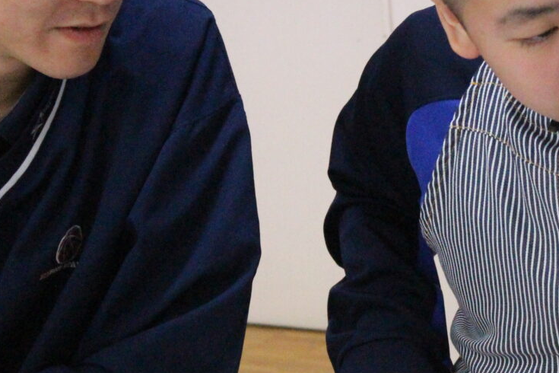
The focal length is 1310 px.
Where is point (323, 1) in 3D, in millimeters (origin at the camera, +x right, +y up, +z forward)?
(111, 469, 3307)

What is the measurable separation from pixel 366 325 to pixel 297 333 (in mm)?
2085

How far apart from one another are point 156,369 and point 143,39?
1.26ft

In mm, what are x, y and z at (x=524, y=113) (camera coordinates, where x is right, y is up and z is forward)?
(258, 76, 1364)

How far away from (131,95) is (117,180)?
0.10 meters

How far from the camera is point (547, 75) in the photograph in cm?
118

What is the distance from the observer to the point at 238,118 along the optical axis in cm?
149

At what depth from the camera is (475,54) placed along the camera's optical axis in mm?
1302

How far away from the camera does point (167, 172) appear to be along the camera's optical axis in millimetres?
1445

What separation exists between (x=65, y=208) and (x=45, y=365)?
0.56 ft

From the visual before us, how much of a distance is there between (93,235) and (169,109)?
0.53ft

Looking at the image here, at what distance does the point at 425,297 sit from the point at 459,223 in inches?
5.1

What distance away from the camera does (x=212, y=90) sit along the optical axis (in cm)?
149

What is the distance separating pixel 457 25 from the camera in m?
1.30

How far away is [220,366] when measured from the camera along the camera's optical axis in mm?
1379

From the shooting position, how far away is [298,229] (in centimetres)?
348

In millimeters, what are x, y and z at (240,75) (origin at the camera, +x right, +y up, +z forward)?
(-101, 291, 3453)

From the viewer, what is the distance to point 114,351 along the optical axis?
1377mm
